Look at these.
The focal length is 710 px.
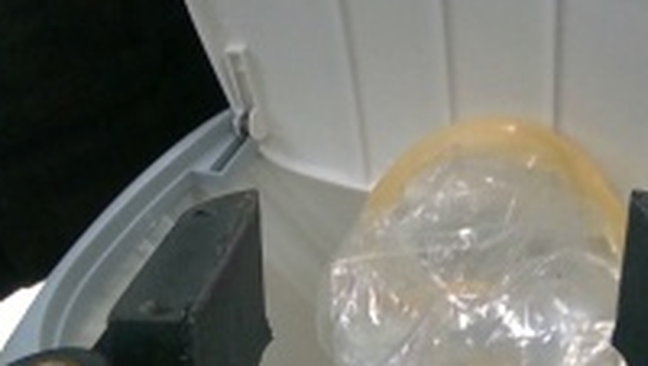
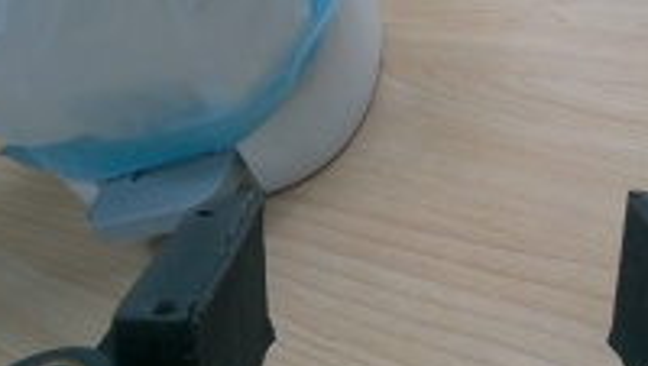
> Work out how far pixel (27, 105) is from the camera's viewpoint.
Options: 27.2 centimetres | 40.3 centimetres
27.2 centimetres
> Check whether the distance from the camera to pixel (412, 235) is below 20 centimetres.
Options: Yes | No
No
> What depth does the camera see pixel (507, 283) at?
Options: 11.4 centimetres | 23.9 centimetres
23.9 centimetres
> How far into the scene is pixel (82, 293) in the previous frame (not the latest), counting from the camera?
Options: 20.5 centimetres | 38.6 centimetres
20.5 centimetres
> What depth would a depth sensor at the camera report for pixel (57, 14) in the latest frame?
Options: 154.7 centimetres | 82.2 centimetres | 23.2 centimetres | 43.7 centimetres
23.2 centimetres
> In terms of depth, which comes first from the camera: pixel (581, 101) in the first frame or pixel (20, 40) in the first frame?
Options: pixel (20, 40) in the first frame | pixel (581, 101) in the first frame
pixel (581, 101) in the first frame
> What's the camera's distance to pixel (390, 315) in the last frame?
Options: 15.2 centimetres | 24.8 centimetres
24.8 centimetres
